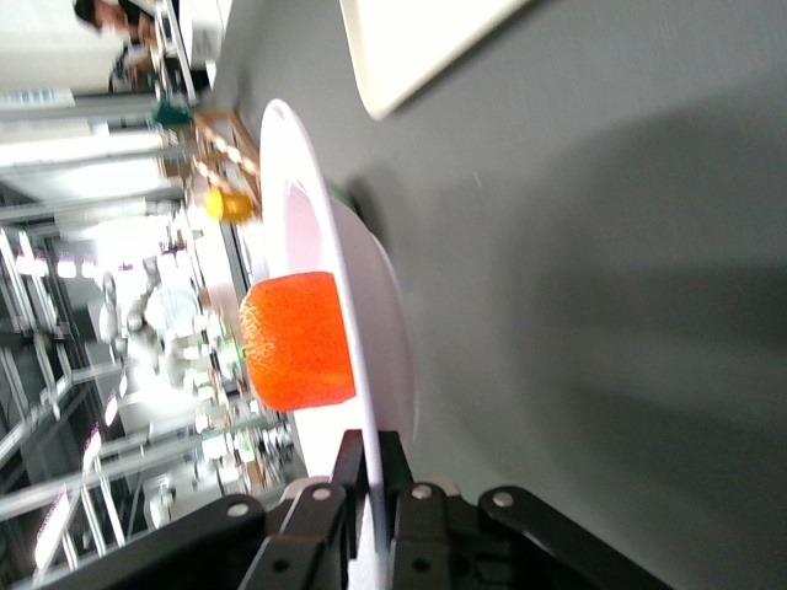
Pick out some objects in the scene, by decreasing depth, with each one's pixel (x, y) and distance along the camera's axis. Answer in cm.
- yellow cup: [234, 207], 103.2 cm
- white tray: [396, 47], 36.6 cm
- orange fruit: [296, 349], 19.2 cm

